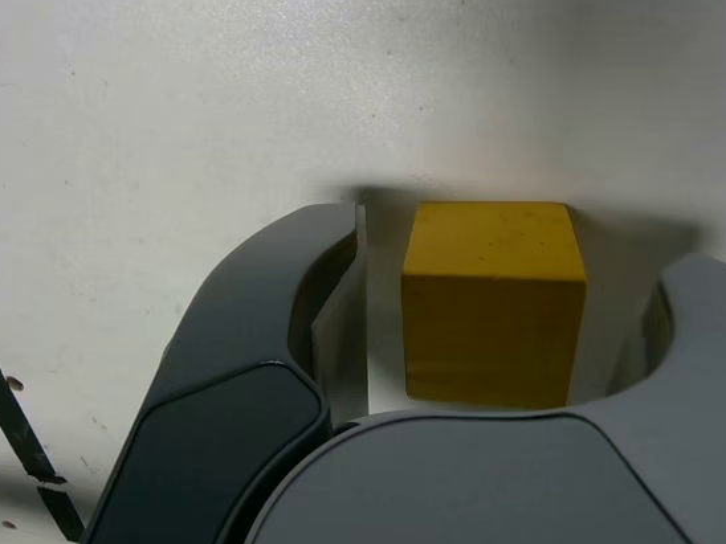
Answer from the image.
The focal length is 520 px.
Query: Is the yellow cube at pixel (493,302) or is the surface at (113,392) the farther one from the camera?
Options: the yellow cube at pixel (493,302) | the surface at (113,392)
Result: the surface at (113,392)
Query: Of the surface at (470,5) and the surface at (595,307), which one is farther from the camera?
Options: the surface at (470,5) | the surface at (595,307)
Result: the surface at (595,307)
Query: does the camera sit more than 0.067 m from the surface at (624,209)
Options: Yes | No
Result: Yes
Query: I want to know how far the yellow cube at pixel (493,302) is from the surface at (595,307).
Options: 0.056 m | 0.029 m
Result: 0.056 m
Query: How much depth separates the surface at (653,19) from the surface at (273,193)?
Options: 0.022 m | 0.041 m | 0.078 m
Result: 0.041 m
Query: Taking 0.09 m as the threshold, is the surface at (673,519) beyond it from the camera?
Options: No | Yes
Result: No
